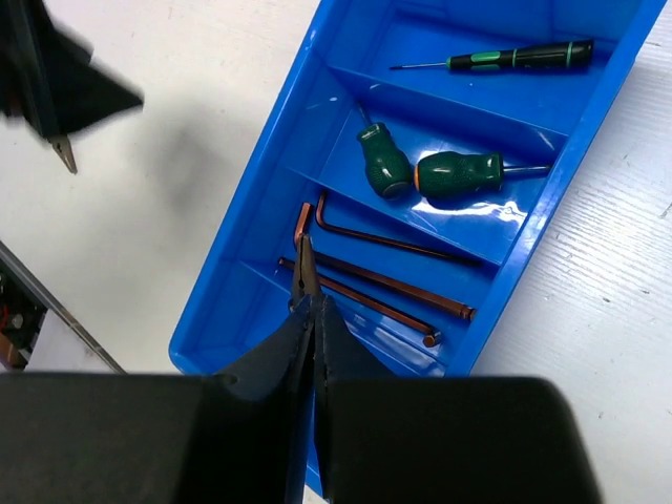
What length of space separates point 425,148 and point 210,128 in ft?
0.780

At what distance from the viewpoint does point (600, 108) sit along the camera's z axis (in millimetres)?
205

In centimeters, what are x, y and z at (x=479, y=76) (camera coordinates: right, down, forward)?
(10.9, -13.9, 31.2)

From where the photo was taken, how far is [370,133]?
318mm

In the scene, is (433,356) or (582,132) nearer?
(582,132)

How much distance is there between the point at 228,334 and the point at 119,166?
0.283 m

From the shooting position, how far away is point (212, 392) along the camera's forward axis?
35mm

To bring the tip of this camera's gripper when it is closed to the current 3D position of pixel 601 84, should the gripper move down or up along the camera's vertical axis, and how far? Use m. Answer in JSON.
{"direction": "up", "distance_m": 0.104}

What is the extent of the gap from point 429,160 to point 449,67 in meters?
0.084

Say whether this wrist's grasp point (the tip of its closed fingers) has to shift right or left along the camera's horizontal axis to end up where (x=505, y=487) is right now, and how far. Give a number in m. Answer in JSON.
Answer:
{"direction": "right", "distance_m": 0.018}

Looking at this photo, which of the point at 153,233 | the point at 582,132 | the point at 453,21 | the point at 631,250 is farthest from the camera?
the point at 153,233

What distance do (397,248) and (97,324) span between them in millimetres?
379

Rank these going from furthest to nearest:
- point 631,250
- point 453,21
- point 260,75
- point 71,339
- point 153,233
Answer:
point 71,339 > point 153,233 > point 260,75 > point 453,21 > point 631,250

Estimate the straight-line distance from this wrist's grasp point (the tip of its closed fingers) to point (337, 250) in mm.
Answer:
202

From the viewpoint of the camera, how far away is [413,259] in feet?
1.051

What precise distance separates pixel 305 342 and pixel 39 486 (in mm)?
72

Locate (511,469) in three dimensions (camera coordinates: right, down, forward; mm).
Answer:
(13, 15, 29)

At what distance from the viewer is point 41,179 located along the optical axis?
56.7 cm

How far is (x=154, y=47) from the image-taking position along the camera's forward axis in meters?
0.488

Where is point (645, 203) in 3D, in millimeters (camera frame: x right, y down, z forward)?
(198, -35, 261)

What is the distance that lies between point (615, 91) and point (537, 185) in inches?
3.51

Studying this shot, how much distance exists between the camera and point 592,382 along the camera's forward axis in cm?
26.4

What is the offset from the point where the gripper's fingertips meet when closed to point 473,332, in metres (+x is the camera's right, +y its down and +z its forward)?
(0.080, 0.023, 0.071)

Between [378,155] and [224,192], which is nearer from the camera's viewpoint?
[378,155]

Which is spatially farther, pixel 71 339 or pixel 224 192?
pixel 71 339

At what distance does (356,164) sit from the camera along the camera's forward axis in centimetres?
34.9

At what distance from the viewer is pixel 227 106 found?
1.402 feet
